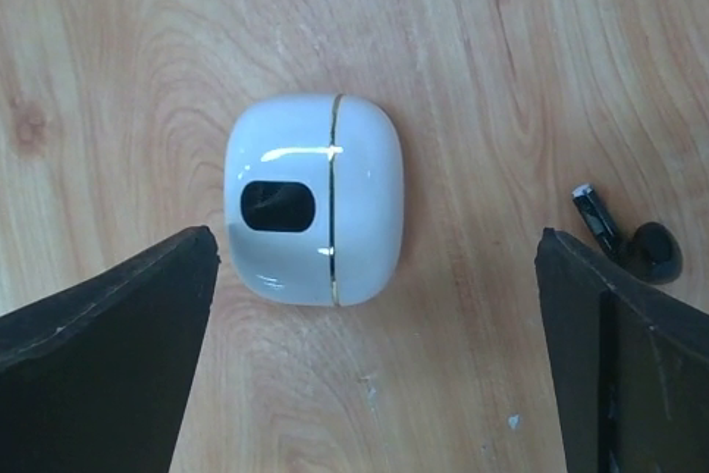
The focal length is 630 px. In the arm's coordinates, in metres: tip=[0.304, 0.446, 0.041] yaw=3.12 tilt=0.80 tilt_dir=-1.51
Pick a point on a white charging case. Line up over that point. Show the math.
White charging case: at (314, 159)
Where the gripper would land: (368, 244)
Gap right in the picture: about -0.012 m
Gap up in the picture: about 0.021 m
Picture right, in the arm's axes = (cos(yaw), sin(yaw)) = (cos(3.12), sin(3.12)) = (-1.000, 0.022)
Picture up, in the arm's axes = (-sin(yaw), cos(yaw)) = (-0.022, -1.000)
Move = gap right * picture right + gap up * picture up = -0.012 * (-1.000, 0.022) + 0.021 * (-0.022, -1.000) = (0.012, -0.021) m
Target = tip + move = (0.304, 0.446) + (0.012, -0.021) = (0.316, 0.425) m
Distance to move = sqrt(0.012^2 + (-0.021)^2) = 0.024 m
Lined up before the move (within 0.02 m)? 0.024 >= 0.02, so no
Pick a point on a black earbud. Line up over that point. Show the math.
Black earbud: at (643, 253)
Where the gripper would land: (368, 244)
Gap right in the picture: about 0.066 m
Gap up in the picture: about -0.003 m
Picture right, in the arm's axes = (cos(yaw), sin(yaw)) = (cos(3.12), sin(3.12)) = (-1.000, 0.022)
Picture up, in the arm's axes = (-sin(yaw), cos(yaw)) = (-0.022, -1.000)
Move = gap right * picture right + gap up * picture up = 0.066 * (-1.000, 0.022) + (-0.003) * (-0.022, -1.000) = (-0.066, 0.004) m
Target = tip + move = (0.304, 0.446) + (-0.066, 0.004) = (0.238, 0.450) m
Distance to move = sqrt((-0.066)^2 + 0.004^2) = 0.066 m
Lined up before the move (within 0.02 m)? 0.066 >= 0.02, so no
